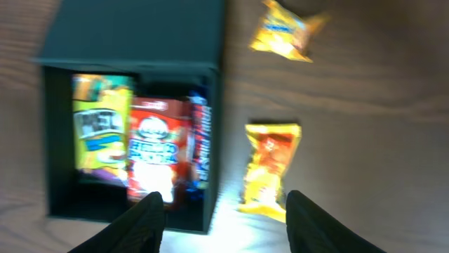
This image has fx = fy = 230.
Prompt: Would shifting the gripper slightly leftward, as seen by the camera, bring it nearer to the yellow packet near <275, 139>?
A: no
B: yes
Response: A

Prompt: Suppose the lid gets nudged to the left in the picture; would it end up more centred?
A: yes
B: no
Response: B

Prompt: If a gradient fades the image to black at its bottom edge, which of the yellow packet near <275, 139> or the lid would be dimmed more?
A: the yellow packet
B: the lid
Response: A

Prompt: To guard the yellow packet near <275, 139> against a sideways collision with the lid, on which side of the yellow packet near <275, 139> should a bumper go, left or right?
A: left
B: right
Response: A

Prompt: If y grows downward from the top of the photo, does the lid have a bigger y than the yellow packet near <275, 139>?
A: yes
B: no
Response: B

